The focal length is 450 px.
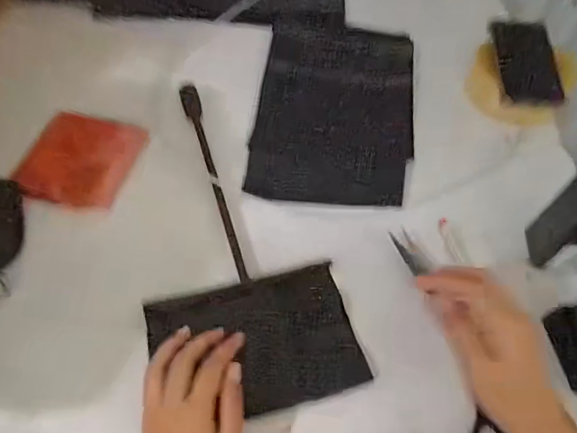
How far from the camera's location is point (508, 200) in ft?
1.71

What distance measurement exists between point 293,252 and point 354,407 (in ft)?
0.53

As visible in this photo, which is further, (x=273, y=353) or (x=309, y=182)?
(x=309, y=182)

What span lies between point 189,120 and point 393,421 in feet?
1.34

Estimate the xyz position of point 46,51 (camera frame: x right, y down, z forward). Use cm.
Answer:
(-34.1, -23.2, 63.5)

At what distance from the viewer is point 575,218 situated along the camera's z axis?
0.41 m

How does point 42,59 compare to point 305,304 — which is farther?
point 42,59

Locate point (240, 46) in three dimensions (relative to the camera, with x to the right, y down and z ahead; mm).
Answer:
(-69, -245, 649)

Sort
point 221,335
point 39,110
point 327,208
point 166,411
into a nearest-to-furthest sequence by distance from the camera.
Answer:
point 166,411 < point 221,335 < point 327,208 < point 39,110

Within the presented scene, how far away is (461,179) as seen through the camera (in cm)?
53.8

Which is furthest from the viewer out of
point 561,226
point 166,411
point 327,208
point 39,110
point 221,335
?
point 39,110

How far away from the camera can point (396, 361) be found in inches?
16.22

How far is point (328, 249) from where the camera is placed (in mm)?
475

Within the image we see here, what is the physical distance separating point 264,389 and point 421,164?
32.8 cm

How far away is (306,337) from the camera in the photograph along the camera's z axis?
1.395ft

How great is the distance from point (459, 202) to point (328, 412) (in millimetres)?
279

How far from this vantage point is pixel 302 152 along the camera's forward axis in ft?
1.78

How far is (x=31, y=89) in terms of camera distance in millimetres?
611

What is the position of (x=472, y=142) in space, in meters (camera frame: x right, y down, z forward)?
(0.236, -0.095, 0.569)

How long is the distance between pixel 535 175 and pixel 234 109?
0.38 meters

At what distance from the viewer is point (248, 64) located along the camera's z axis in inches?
24.43

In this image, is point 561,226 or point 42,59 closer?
point 561,226

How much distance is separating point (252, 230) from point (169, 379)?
186mm
